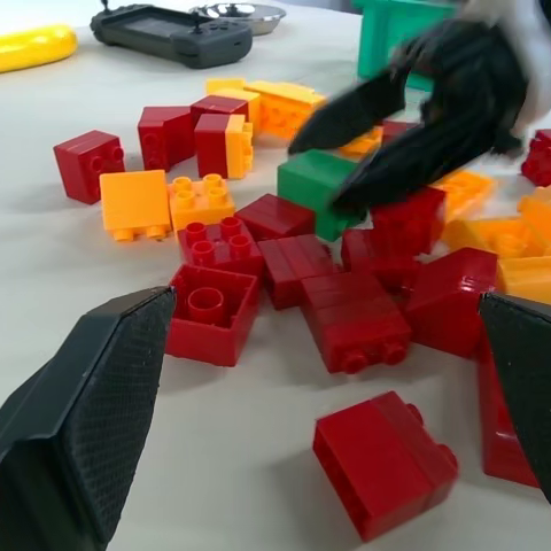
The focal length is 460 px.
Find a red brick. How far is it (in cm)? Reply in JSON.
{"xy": [385, 460], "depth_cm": 13.4}
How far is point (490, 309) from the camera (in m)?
0.097
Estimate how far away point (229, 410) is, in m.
0.166
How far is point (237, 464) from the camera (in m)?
0.148
